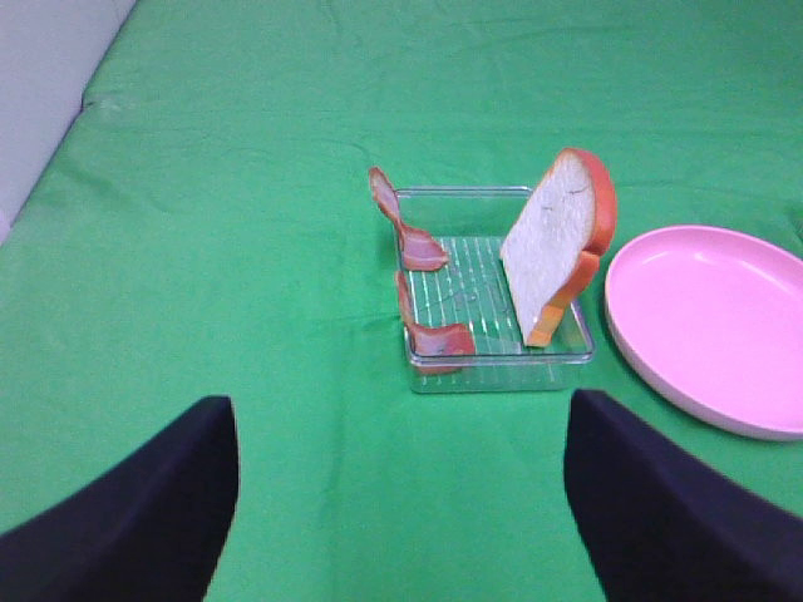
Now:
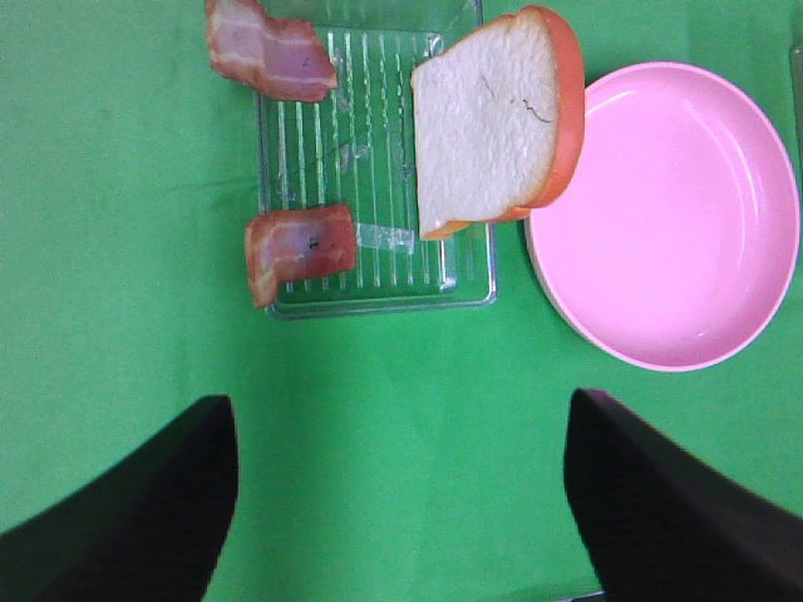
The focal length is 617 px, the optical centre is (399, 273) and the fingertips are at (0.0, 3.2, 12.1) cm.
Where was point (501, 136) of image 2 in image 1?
[562, 223]
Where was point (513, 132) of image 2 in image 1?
[568, 213]
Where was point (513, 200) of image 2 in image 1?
[580, 247]
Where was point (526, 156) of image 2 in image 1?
[580, 216]
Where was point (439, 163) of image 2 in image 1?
[528, 281]
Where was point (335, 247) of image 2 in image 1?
[457, 349]
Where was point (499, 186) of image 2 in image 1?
[569, 249]
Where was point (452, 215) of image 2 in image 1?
[543, 301]
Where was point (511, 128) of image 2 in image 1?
[566, 213]
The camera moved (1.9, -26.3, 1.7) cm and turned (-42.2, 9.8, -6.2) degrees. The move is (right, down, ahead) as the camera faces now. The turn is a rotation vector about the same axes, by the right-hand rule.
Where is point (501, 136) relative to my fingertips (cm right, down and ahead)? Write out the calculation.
Match in image 1: (562, 223)
Lens distortion: small
Corrected for the turn = (562, 223) rotated by (42.2, -9.8, 6.2) degrees = (531, -344)
Shift in y = -344 - 136 = -480 px
Pixels from centre = -344 - 273 = -617 px
Depth = (focal length · move down - pixels from centre · move ahead) / shift = (617 · (-26.3) - (-617) · 1.7) / (-480) = (-16227.1 - (-1048.9)) / (-480) = -15178.2 / (-480) = 31.6 cm
Right of the camera = (x - centre x) · depth / focal length = (501 - 399) · 31.6 / 617 = 5.2 cm
Down from the camera = (y - centre y) · depth / focal length = (136 - 273) · 31.6 / 617 = -7.0 cm
From the fingertips = (right, down, depth) - fingertips = (5.2, -7.0, 31.6) - (0.0, 3.2, 12.1) = (5.2, -10.2, 19.5) cm
Between the fingers? no
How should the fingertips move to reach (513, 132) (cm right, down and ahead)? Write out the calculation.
Match in image 1: (568, 213)
Lens distortion: small
Corrected for the turn = (568, 213) rotated by (42.2, -9.8, 6.2) degrees = (543, -362)
Shift in y = -362 - 132 = -494 px
Pixels from centre = -362 - 273 = -635 px
Depth = (focal length · move down - pixels from centre · move ahead) / shift = (617 · (-26.3) - (-635) · 1.7) / (-494) = (-16227.1 - (-1079.5)) / (-494) = -15147.6 / (-494) = 30.7 cm
Right of the camera = (x - centre x) · depth / focal length = (513 - 399) · 30.7 / 617 = 5.7 cm
Down from the camera = (y - centre y) · depth / focal length = (132 - 273) · 30.7 / 617 = -7.0 cm
From the fingertips = (right, down, depth) - fingertips = (5.7, -7.0, 30.7) - (0.0, 3.2, 12.1) = (5.7, -10.2, 18.6) cm
Between the fingers? no
